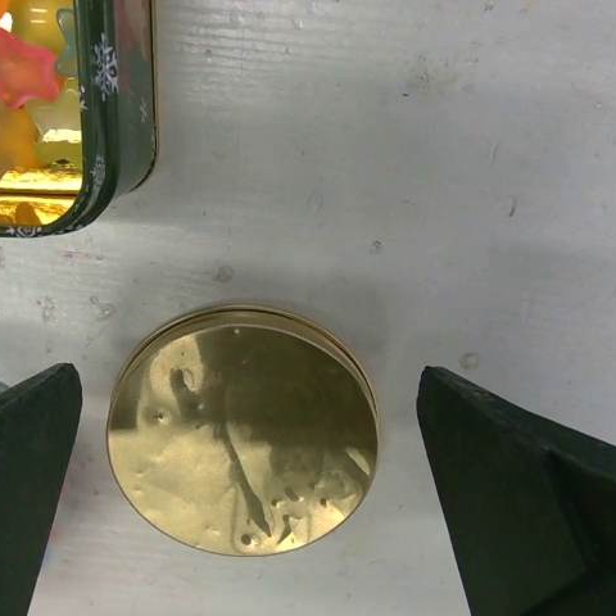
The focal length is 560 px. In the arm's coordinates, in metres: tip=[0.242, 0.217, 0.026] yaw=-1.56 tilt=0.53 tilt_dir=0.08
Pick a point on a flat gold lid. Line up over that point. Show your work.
Flat gold lid: at (243, 430)
Going straight down, the gripper lands at: (249, 362)
Offset right in the picture ~ -0.002 m
Offset up in the picture ~ -0.022 m
Picture right, in the arm's axes = (cos(yaw), sin(yaw)) = (cos(-1.56), sin(-1.56)) = (0.011, -1.000)
Picture up, in the arm's axes = (-sin(yaw), cos(yaw)) = (1.000, 0.011)
Move = offset right * picture right + offset up * picture up = -0.002 * (0.011, -1.000) + (-0.022) * (1.000, 0.011) = (-0.022, 0.002) m
Goal = tip + move = (0.242, 0.217) + (-0.022, 0.002) = (0.220, 0.219) m
Length of the move = sqrt((-0.022)**2 + 0.002**2) = 0.022 m
Lined up already (within 0.02 m)? 0.022 >= 0.02, so no
